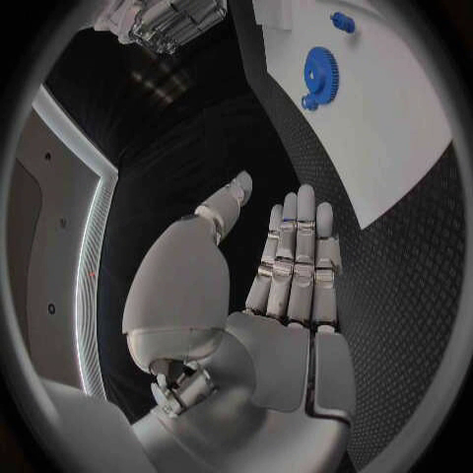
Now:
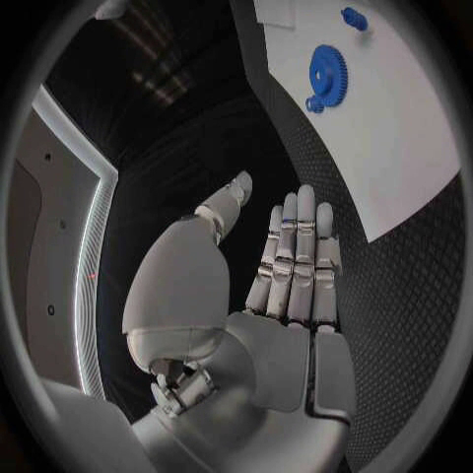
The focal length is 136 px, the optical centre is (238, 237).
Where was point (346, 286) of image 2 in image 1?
[343, 280]
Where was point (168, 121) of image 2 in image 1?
[168, 120]
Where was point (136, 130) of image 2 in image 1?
[136, 129]
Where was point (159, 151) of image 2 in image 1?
[159, 150]
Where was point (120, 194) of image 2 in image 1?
[121, 193]
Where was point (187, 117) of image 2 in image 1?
[187, 116]
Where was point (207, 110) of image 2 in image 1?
[207, 109]
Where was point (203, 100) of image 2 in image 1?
[203, 99]
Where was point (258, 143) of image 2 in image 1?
[258, 141]
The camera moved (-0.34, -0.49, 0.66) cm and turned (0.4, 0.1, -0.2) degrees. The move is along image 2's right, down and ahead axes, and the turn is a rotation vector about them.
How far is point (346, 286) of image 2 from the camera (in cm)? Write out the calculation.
In image 1: (343, 280)
Lens distortion: too large to triangulate
Depth ≈ 18.4 cm
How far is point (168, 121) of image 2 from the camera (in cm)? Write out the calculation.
In image 1: (168, 120)
Lens distortion: too large to triangulate
Depth ≈ 110.2 cm
